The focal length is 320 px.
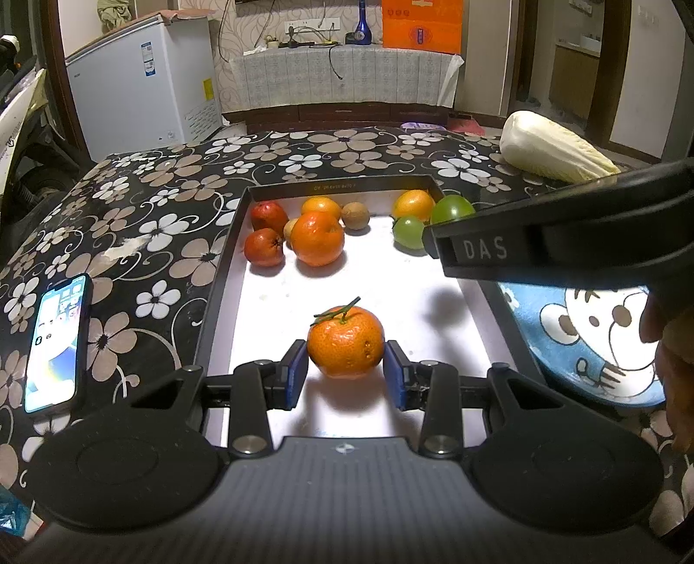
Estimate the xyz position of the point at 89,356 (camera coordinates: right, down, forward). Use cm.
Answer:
(-20.7, 6.7, 19.4)

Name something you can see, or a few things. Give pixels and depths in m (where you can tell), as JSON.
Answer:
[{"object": "white tray", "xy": [217, 295], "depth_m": 0.194}, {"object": "orange mandarin", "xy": [346, 343], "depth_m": 0.137}, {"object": "lit phone", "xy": [57, 343]}, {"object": "kiwi", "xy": [355, 216], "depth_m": 0.278}, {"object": "small green tomato", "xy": [408, 232], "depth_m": 0.259}]

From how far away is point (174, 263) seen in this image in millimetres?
272

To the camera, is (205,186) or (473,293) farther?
(205,186)

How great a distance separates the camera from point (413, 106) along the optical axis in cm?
155.3

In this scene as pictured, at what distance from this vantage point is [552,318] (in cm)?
20.7

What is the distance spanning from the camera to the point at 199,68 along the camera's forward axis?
1510 mm

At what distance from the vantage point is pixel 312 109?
1.610 m

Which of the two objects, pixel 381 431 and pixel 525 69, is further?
pixel 525 69

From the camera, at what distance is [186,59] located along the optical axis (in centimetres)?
135.1

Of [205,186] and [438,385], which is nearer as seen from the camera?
[438,385]

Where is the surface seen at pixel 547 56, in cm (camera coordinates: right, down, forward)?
(208.3, -224.5, 231.3)

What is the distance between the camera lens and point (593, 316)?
0.204 meters

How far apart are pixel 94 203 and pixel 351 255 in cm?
42.1

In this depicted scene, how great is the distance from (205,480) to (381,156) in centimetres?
42.9

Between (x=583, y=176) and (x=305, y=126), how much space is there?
160.9 cm

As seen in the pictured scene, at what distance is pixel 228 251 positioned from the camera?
0.732ft

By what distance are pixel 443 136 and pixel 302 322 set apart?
1.362ft
